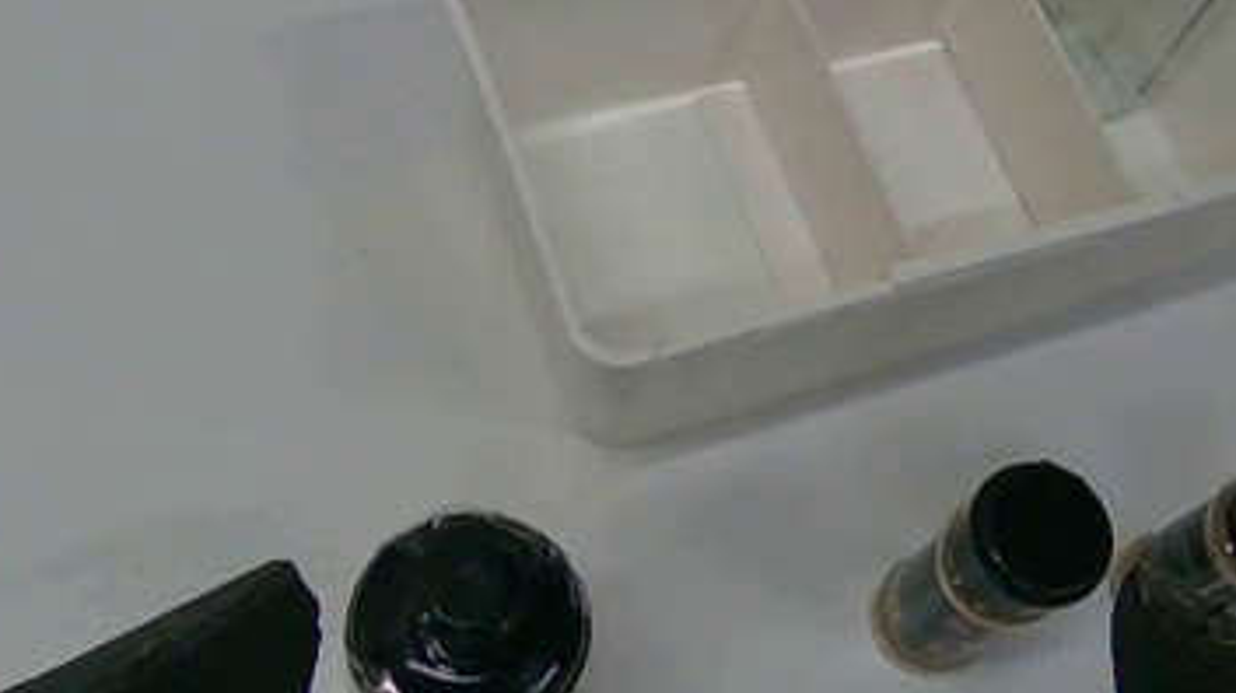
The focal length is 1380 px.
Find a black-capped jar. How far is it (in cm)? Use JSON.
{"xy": [1020, 554], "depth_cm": 36.6}
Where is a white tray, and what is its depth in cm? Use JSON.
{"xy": [803, 152], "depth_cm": 49.0}
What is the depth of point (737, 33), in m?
0.49
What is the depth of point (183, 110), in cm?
47.7
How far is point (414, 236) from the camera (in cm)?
47.7
